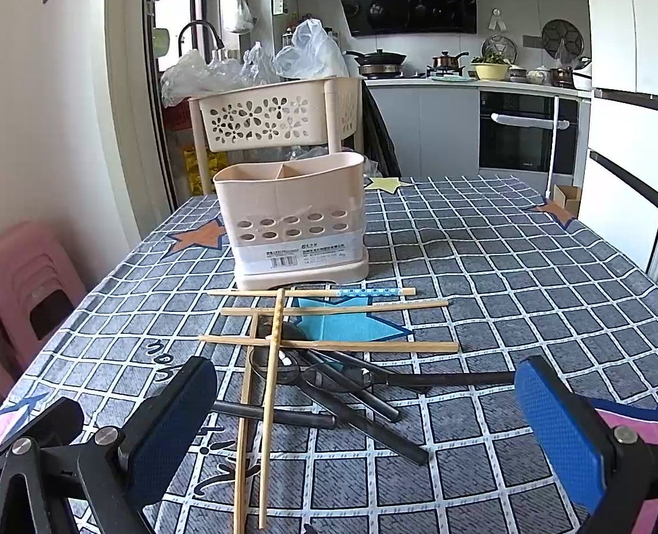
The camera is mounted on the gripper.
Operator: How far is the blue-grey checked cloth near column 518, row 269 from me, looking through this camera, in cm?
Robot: 37.3 centimeters
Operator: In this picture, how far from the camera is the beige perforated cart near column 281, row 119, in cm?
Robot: 72.7 centimeters
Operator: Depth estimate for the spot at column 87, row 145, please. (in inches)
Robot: 28.8 inches
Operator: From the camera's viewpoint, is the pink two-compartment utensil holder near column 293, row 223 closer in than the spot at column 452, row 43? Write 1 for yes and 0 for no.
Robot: 1
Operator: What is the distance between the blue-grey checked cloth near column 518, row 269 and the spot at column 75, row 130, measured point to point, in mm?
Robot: 1042 millimeters
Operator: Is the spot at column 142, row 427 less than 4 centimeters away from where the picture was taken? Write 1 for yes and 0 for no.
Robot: 0
